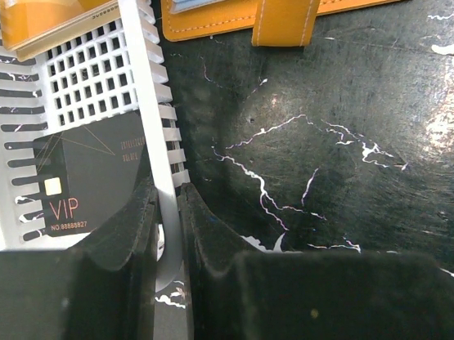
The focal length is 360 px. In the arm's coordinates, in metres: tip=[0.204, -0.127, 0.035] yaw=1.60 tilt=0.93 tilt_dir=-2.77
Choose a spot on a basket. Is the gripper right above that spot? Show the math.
Basket: pixel (141, 46)
Spot straight below the gripper: (189, 183)
Error right in the image ≈ -0.006 m
Error up in the image ≈ 0.058 m
Image right, in the arm's axes = (cos(yaw), sin(yaw)) = (cos(1.60), sin(1.60)) = (-0.029, 1.000)
Image up, in the arm's axes = (-sin(yaw), cos(yaw)) = (-1.000, -0.029)
Move = error right * image right + error up * image up = -0.006 * (-0.029, 1.000) + 0.058 * (-1.000, -0.029) = (-0.058, -0.008) m
Goal = tip + move = (0.204, -0.127) + (-0.058, -0.008) = (0.146, -0.135) m
Distance to move = sqrt((-0.058)^2 + (-0.008)^2) = 0.059 m
Lined up (within 0.02 m)? 0.059 >= 0.02, so no
